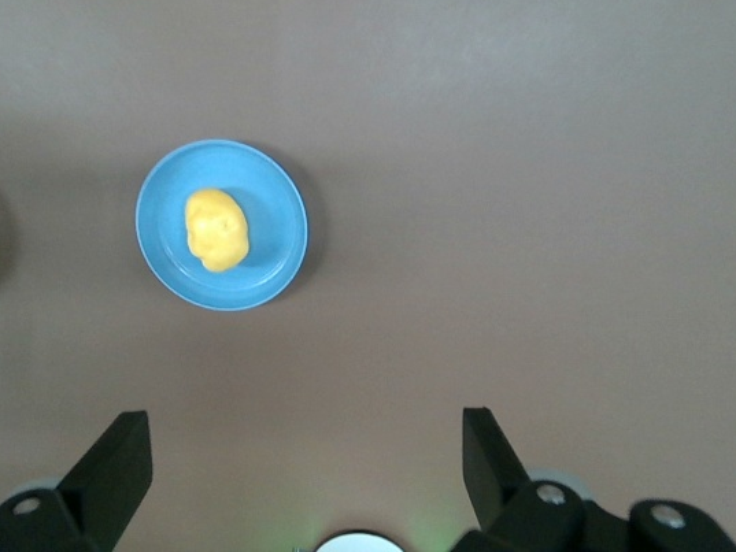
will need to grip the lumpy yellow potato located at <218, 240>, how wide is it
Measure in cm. I'd put it at 6.3 cm.
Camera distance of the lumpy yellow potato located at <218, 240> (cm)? Looks like 56.5 cm.
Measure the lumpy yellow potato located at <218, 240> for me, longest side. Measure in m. It's about 0.090 m long.
